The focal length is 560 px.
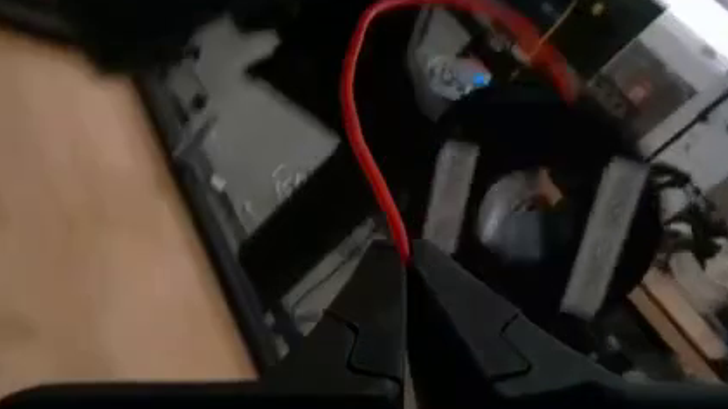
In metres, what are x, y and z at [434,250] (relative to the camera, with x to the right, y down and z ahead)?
(0.012, 0.008, 0.099)

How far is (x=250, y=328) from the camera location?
505 millimetres

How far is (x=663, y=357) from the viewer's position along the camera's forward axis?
2219mm

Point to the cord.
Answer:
(351, 96)

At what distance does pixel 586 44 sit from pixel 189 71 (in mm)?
1762

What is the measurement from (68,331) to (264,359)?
0.531 ft

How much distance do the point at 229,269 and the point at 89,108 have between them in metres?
0.23

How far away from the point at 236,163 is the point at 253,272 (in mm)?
1233

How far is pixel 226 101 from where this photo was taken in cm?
258.6

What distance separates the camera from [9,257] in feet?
1.30

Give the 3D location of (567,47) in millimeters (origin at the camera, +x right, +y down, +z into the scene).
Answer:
(884, -684, 2425)

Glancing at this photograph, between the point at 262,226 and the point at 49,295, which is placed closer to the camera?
the point at 49,295

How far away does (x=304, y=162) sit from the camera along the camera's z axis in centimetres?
271.4

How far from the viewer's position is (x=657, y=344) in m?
2.23

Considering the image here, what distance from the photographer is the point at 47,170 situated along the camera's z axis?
47.5cm

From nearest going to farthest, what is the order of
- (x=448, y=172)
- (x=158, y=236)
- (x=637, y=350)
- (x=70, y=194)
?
1. (x=448, y=172)
2. (x=70, y=194)
3. (x=158, y=236)
4. (x=637, y=350)

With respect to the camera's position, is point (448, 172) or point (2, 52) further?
point (2, 52)

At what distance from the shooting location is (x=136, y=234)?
500 mm
